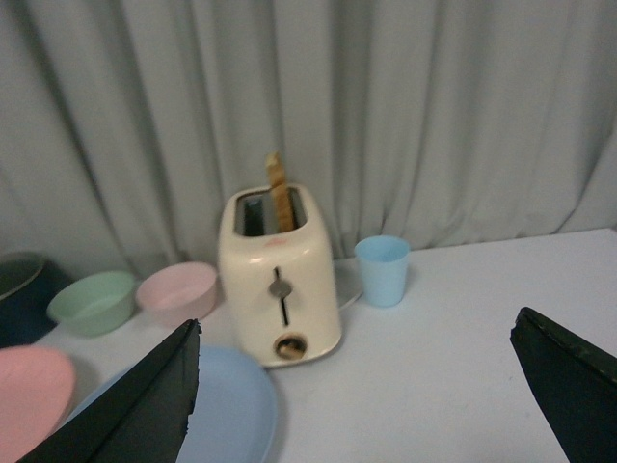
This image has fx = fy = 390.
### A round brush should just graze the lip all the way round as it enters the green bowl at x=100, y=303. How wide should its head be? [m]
0.10

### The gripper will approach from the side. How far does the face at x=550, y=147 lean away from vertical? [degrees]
4

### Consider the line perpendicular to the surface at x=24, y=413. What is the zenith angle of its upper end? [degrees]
2

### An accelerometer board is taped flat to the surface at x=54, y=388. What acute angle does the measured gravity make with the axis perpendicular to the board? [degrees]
29

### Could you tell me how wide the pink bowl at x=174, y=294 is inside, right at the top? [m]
0.10

